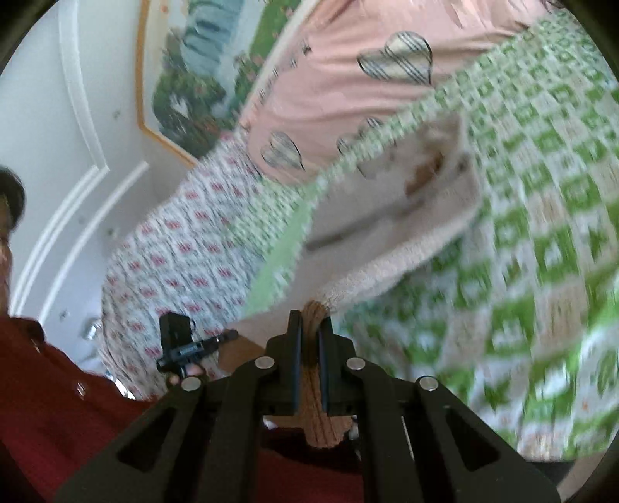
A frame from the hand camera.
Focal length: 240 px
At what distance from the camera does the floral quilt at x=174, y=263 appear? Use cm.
That's 77.4 cm.
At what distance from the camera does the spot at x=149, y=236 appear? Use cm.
That's 75.9 cm.
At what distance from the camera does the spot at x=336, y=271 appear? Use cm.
That's 42.8 cm.
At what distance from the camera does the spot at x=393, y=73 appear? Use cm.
That's 46.1 cm.
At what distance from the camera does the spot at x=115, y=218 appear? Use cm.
That's 197.8 cm.
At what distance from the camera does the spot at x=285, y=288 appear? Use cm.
That's 60.4 cm.
